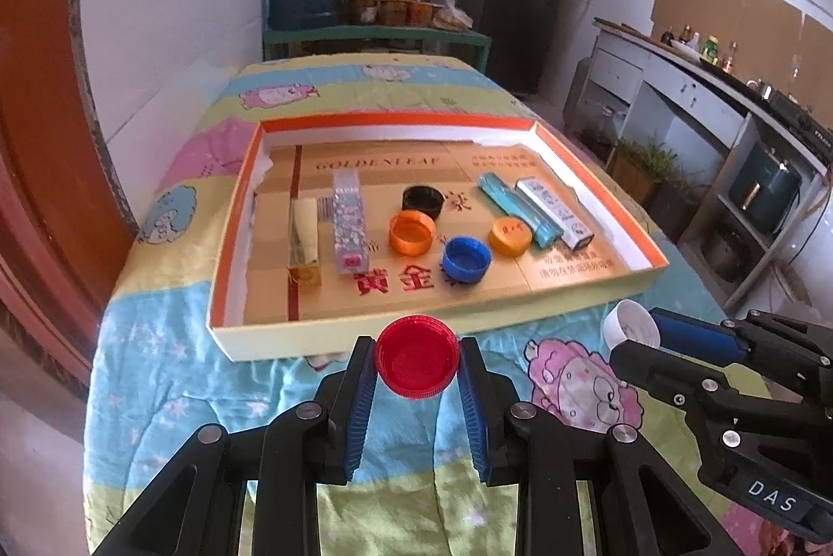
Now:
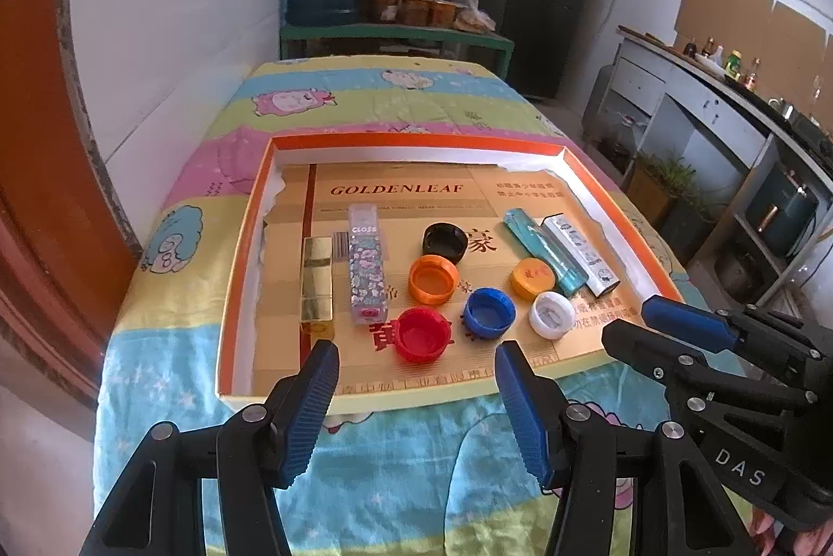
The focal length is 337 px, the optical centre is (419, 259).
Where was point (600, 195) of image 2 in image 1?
[573, 164]
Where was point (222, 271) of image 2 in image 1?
[215, 236]
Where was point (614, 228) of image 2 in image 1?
[587, 192]
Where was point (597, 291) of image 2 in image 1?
[572, 243]
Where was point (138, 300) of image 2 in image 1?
[135, 269]
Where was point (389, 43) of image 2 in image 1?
[370, 44]
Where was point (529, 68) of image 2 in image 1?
[508, 64]
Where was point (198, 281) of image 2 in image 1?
[192, 247]
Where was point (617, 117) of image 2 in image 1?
[597, 108]
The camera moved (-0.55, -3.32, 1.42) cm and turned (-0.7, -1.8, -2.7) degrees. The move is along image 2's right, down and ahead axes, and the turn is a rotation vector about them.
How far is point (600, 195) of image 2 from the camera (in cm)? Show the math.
Match in image 1: (573, 164)
Lens distortion: too large to triangulate
Estimated depth ≈ 28.3 cm
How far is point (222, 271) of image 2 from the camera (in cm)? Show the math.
Match in image 1: (215, 236)
Lens distortion: too large to triangulate
Estimated depth ≈ 20.0 cm
